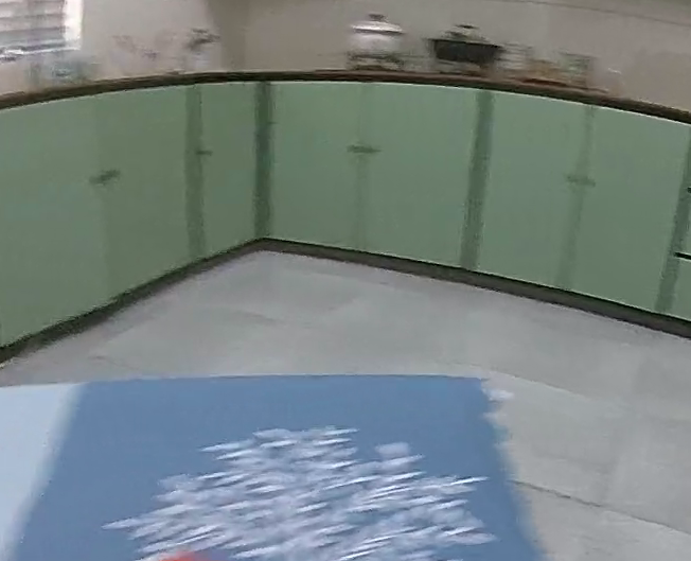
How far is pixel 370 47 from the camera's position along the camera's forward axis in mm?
2567

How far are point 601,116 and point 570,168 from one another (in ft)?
0.699

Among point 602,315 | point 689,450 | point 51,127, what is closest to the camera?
point 689,450

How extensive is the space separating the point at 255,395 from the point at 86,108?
1.684 metres

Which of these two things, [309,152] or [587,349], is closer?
[587,349]

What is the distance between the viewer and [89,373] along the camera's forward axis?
1.689 m

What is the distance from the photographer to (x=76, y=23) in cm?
231.3

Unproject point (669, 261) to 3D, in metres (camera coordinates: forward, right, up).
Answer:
(1.993, 1.063, 0.112)

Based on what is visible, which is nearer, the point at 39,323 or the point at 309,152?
the point at 39,323

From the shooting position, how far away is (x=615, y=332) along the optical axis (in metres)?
2.014

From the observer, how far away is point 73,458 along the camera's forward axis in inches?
15.86

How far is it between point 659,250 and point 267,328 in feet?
4.257

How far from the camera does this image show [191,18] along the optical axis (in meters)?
2.830

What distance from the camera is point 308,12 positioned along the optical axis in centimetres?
300.4

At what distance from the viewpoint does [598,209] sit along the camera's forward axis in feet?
6.833

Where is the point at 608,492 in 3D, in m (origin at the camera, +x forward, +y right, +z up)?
(1.175, 0.529, -0.410)

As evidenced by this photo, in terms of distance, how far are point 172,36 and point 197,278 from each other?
1187 mm

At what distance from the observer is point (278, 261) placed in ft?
8.605

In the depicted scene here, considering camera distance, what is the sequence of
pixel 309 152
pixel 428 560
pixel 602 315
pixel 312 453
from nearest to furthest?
pixel 428 560 → pixel 312 453 → pixel 602 315 → pixel 309 152

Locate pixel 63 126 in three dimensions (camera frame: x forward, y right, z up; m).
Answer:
(1.797, -0.839, 0.505)

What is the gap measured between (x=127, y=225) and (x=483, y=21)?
5.426 feet

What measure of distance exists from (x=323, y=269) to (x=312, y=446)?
6.921 feet
